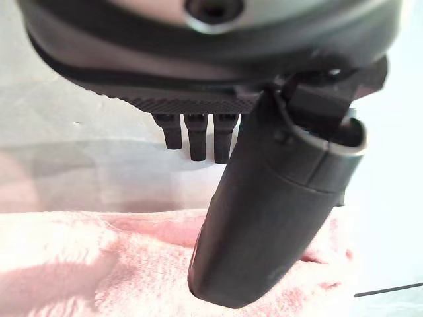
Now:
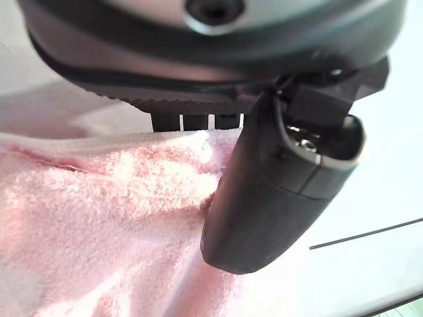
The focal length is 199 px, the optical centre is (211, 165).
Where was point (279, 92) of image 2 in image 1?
on the gripper
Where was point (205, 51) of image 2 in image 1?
on the gripper
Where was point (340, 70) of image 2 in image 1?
on the gripper
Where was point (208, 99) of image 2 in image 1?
on the gripper
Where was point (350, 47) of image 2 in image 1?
on the gripper
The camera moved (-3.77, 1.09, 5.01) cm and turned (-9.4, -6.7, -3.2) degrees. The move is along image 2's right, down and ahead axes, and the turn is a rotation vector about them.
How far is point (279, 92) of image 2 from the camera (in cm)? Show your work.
In image 1: it moves with the camera, so can't triangulate
Estimated depth ≈ 6.0 cm
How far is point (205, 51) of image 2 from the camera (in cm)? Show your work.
In image 1: it moves with the camera, so can't triangulate
Estimated depth ≈ 4.8 cm
